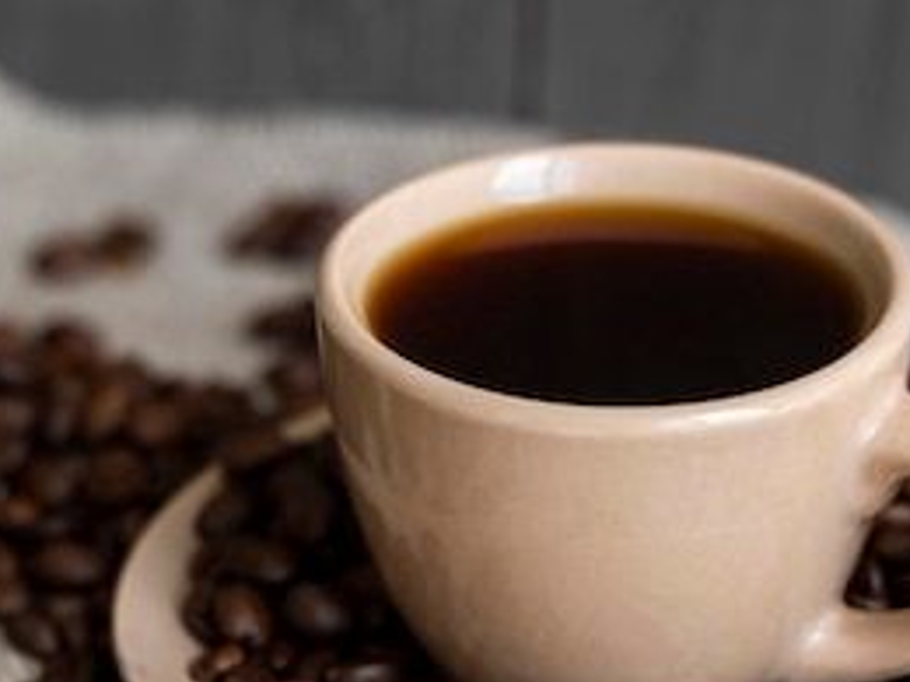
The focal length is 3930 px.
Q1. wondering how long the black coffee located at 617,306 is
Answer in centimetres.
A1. Roughly 7.0cm.

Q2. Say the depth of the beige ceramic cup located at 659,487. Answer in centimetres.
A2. About 51.5cm.

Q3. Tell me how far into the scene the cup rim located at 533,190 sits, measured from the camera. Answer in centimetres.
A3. Depth: 57.5cm.

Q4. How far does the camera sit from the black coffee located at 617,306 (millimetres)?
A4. Maybe 555mm.

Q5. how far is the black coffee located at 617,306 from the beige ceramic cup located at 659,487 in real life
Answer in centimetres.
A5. That's roughly 4.8cm.

